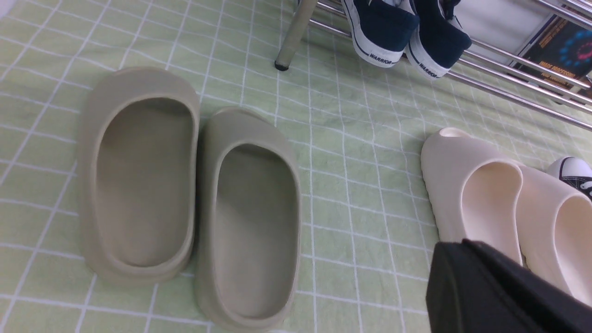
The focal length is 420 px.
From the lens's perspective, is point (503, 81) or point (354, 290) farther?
point (503, 81)

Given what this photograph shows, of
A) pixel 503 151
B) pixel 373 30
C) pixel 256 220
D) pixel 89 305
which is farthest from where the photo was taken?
pixel 503 151

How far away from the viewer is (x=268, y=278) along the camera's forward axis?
38.3 centimetres

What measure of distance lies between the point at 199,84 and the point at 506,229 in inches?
16.51

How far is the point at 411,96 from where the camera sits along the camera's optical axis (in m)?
0.72

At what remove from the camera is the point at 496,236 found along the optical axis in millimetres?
509

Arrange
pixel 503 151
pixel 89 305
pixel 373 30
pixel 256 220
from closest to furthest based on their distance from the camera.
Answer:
pixel 89 305 → pixel 256 220 → pixel 373 30 → pixel 503 151

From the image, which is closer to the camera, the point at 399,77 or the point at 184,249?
the point at 184,249

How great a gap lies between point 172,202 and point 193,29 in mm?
318

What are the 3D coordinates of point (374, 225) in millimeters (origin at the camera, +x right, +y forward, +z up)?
(90, 491, -64)

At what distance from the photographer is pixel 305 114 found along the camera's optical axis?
57.5 cm

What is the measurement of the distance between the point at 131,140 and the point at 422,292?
34.5 centimetres

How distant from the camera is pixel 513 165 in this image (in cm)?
50.0

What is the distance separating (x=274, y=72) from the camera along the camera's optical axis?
611mm

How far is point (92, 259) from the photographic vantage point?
0.33 meters

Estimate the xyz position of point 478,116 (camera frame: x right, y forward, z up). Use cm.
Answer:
(32.9, 76.7, 10.1)

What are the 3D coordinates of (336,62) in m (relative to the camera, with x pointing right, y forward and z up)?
(0.064, 0.696, 0.183)

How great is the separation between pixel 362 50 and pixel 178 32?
0.26 m

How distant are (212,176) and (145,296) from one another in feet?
0.37

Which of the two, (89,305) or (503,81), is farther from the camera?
(503,81)

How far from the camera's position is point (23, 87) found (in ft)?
1.41

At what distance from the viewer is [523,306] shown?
0.292 feet

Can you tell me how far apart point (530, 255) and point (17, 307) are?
1.732 ft
